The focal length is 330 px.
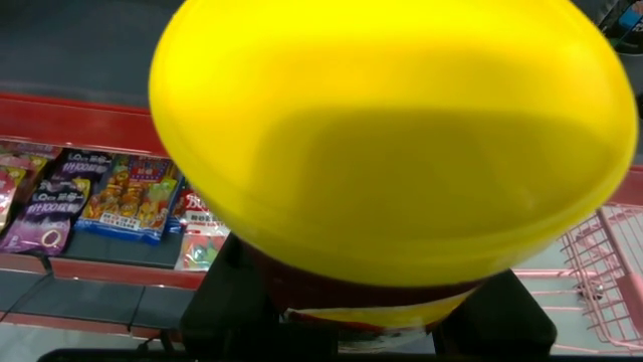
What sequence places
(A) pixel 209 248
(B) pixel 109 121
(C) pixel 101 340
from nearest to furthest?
(B) pixel 109 121 < (A) pixel 209 248 < (C) pixel 101 340

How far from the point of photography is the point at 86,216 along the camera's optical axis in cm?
61.8

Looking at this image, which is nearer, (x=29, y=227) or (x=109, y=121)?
(x=109, y=121)

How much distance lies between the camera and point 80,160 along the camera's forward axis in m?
0.703

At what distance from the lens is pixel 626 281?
447mm

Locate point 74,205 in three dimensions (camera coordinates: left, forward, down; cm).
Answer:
(47.5, 64.2, 4.2)

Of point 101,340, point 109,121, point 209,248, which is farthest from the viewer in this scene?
point 101,340

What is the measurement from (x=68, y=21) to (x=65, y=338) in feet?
3.092

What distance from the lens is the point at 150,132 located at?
265mm

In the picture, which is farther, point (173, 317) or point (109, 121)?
point (173, 317)

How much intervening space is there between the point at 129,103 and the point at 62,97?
0.170ft

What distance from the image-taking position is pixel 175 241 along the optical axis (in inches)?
24.58

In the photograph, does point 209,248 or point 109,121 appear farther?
point 209,248

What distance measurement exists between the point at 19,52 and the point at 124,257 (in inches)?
16.31

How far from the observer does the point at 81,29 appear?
31.4 centimetres

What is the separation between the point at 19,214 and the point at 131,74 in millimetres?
564

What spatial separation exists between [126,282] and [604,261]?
807 millimetres

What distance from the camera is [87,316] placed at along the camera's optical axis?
90.4 cm

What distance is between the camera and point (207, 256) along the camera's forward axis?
23.88 inches

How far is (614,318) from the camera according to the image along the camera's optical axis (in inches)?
18.44

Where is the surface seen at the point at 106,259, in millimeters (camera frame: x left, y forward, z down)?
(388, 603, 138)

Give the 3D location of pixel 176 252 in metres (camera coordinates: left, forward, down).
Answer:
(0.266, 0.615, 0.128)

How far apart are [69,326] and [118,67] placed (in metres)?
0.950
